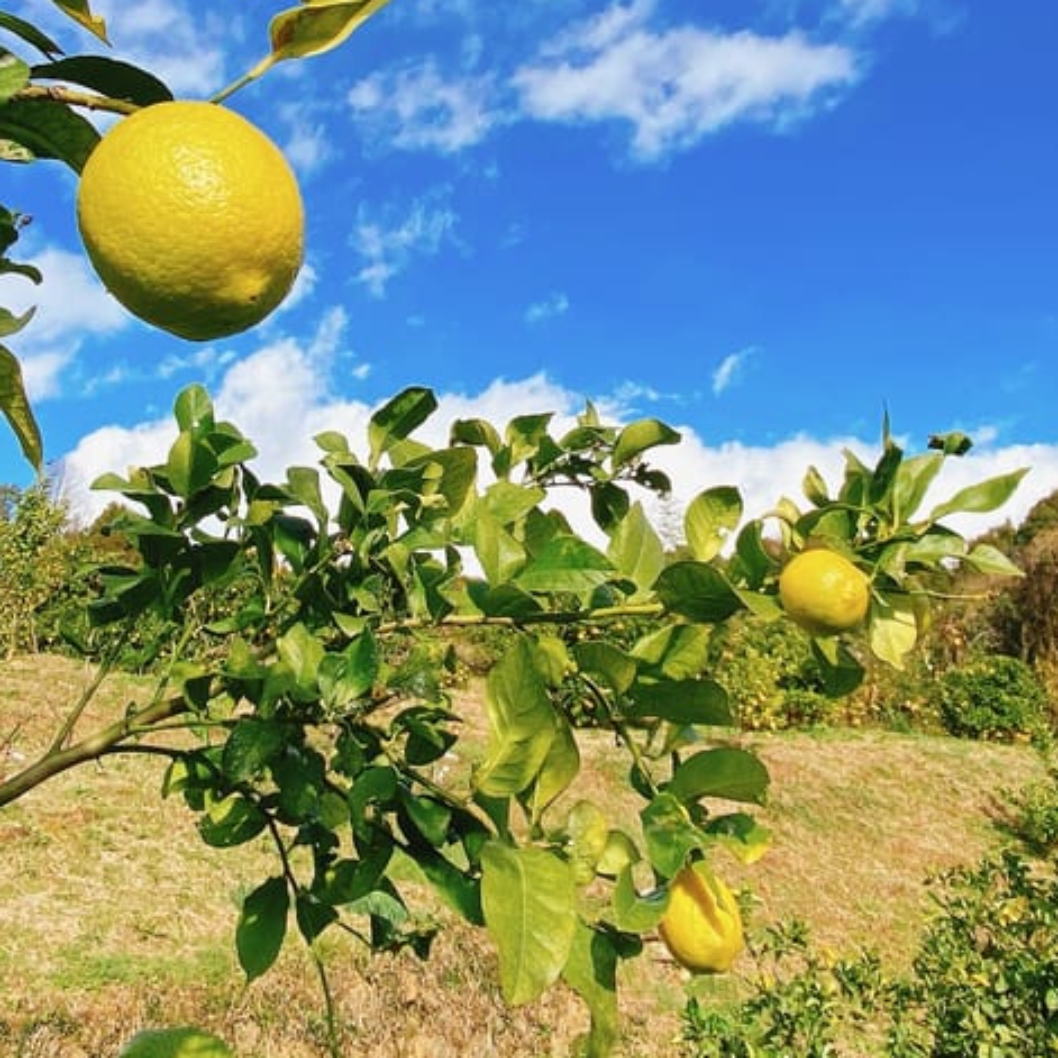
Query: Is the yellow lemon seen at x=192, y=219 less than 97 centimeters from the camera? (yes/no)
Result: Yes.
